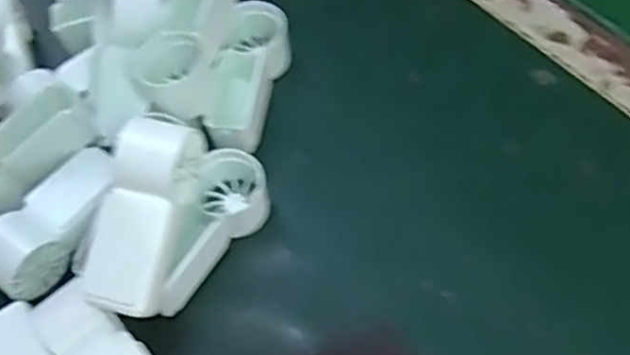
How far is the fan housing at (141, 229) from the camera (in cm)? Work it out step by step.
Edge pixels: (168, 122), (111, 310)
Real size ≈ 9.3 cm
Size in pixels = √((168 − 111)² + (310 − 122)²) = 196 px
Focal length ≈ 690 px
Depth = focal length × real size ÷ size in pixels = 690 × 9.3 ÷ 196 = 32.7 cm
